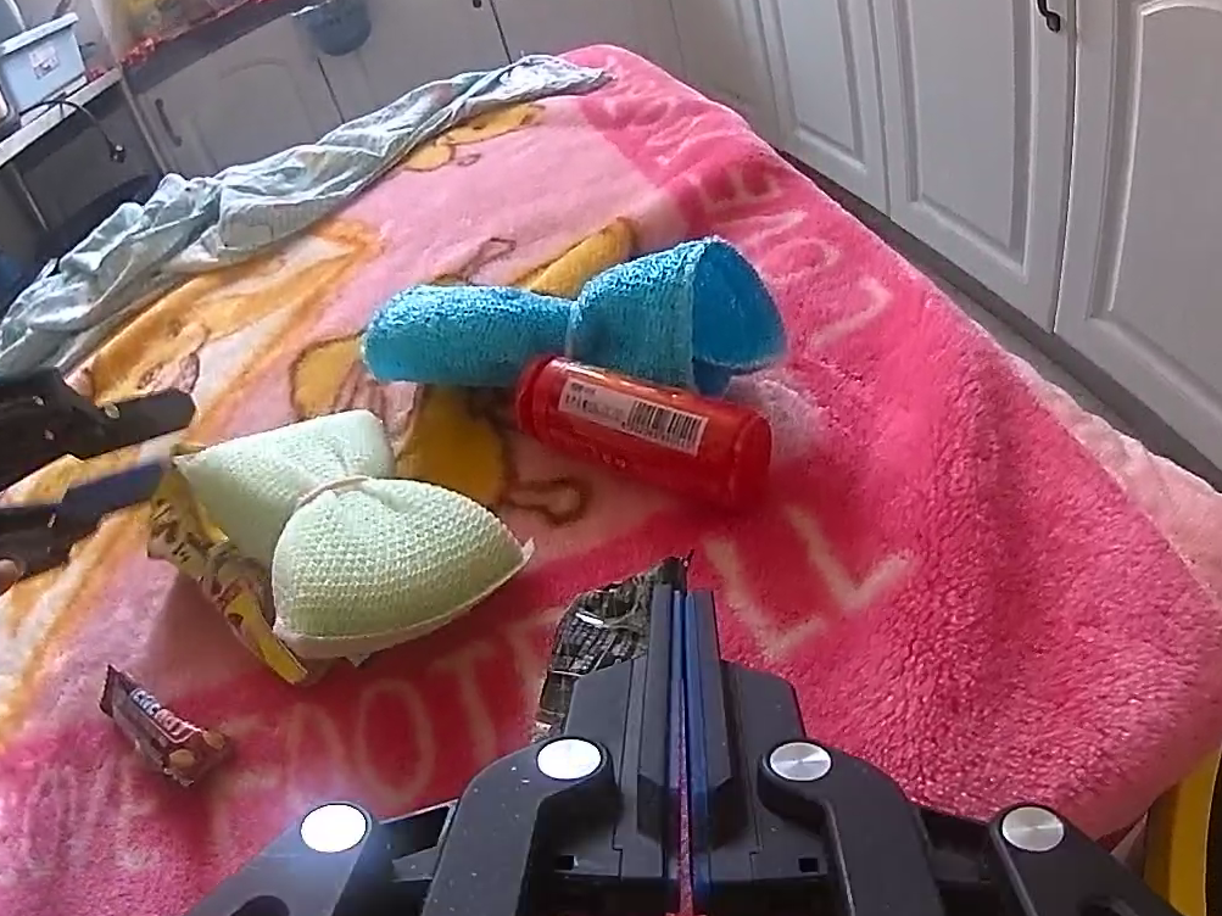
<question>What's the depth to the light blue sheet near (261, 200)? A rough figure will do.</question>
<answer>In this image, the depth of the light blue sheet near (261, 200) is roughly 54 cm.</answer>
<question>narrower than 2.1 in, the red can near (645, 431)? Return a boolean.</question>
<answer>True</answer>
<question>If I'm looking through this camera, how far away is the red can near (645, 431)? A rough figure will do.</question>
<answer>The depth of the red can near (645, 431) is 24 cm.</answer>
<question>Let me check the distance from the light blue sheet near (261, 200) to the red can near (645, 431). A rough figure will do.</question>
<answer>The Euclidean distance from the light blue sheet near (261, 200) to the red can near (645, 431) measures 49 cm.</answer>
